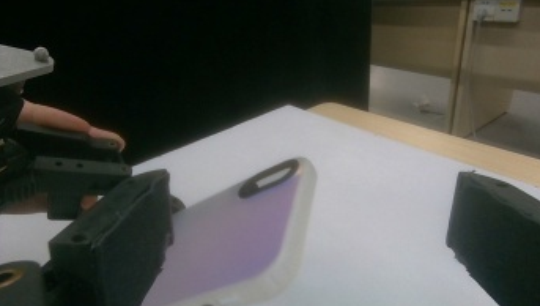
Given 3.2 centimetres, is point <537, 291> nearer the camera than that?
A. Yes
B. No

B

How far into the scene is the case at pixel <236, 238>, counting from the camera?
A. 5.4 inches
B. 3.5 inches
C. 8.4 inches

A

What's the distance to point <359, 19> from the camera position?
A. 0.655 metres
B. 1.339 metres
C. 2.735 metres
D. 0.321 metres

B

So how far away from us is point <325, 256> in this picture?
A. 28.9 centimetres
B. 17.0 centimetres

A

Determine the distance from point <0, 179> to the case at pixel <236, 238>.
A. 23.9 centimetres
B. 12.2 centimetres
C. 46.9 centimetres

B

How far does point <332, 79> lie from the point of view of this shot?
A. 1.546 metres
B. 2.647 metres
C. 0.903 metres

A

